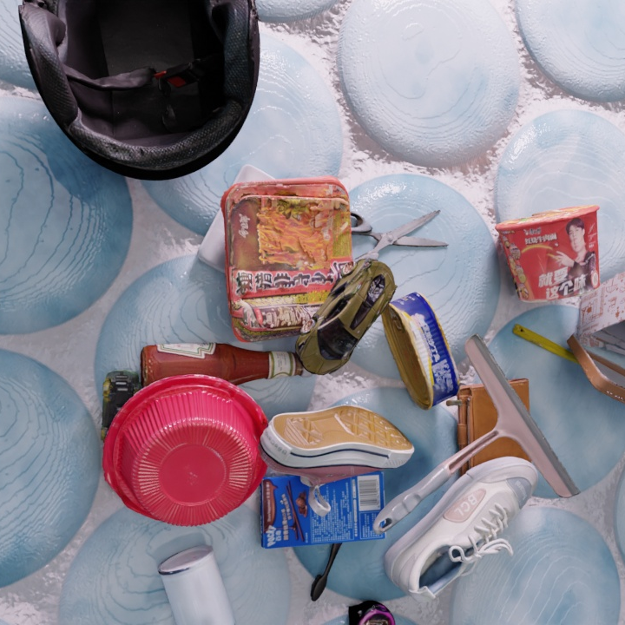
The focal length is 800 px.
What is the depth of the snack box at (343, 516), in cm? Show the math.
Edges: (260, 510), (383, 505)
Real span ≈ 15.4 cm
Span in pixels = √((383 − 260)² + (510 − 505)²) = 123 px
Depth = focal length × real span / span in pixels = 800 × 15.4 / 123 = 100.2 cm
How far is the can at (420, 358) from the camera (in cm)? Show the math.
Edges: (400, 298), (441, 402)
Real span ≈ 14.5 cm
Span in pixels = √((441 − 400)² + (402 − 298)²) = 112 px
Depth = focal length × real span / span in pixels = 800 × 14.5 / 112 = 103.6 cm
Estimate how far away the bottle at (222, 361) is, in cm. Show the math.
Edges: (140, 366), (301, 363)
Real span ≈ 19.2 cm
Span in pixels = √((301 − 140)² + (366 − 363)²) = 161 px
Depth = focal length × real span / span in pixels = 800 × 19.2 / 161 = 95.4 cm
